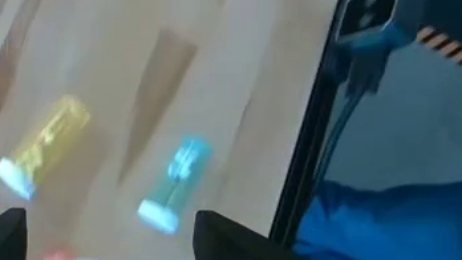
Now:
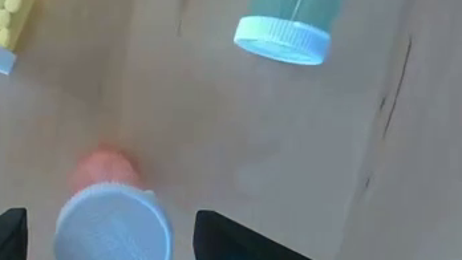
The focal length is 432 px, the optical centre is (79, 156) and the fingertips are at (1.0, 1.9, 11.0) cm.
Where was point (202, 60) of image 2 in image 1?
[120, 217]
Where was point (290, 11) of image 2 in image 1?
[165, 206]
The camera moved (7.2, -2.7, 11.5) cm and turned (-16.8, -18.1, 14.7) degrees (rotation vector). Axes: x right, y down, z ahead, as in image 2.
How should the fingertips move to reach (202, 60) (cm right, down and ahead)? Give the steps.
Same point in image 1: (120, 217)
Lens distortion: small
Corrected for the turn = (120, 217) rotated by (16.8, 18.1, -14.7) degrees = (266, 57)
Disparity in x = 266 − 202 = 64 px
Pixels from centre = 266 − 79 = 187 px
Depth = (focal length × move right − pixels from centre × move ahead) ÷ disparity = (432 × 7.2 − 187 × 11.5) ÷ 64 = (3110.4 − 2150.5) ÷ 64 = 959.9 ÷ 64 = 15.0 cm
Right of the camera = (x − centre x) × depth ÷ focal length = (202 − 79) × 15.0 ÷ 432 = 4.3 cm
Down from the camera = (y − centre y) × depth ÷ focal length = (60 − 156) × 15.0 ÷ 432 = -3.3 cm
From the fingertips = (right, down, depth) − fingertips = (4.3, -3.3, 15.0) − (1.0, 1.9, 11.0) = (3.3, -5.2, 4.0) cm
Between the fingers? no
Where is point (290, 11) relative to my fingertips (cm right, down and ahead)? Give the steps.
Same point in image 1: (165, 206)
Lens distortion: small
Corrected for the turn = (165, 206) rotated by (16.8, 18.1, -14.7) degrees = (319, 30)
Disparity in x = 319 − 290 = 29 px
Pixels from centre = 319 − 79 = 240 px
Depth = (focal length × move right − pixels from centre × move ahead) ÷ disparity = (432 × 7.2 − 240 × 11.5) ÷ 29 = (3110.4 − 2760) ÷ 29 = 350.4 ÷ 29 = 12.1 cm
Right of the camera = (x − centre x) × depth ÷ focal length = (290 − 79) × 12.1 ÷ 432 = 5.9 cm
Down from the camera = (y − centre y) × depth ÷ focal length = (11 − 156) × 12.1 ÷ 432 = -4.1 cm
From the fingertips = (right, down, depth) − fingertips = (5.9, -4.1, 12.1) − (1.0, 1.9, 11.0) = (4.9, -6.0, 1.1) cm
Between the fingers? no
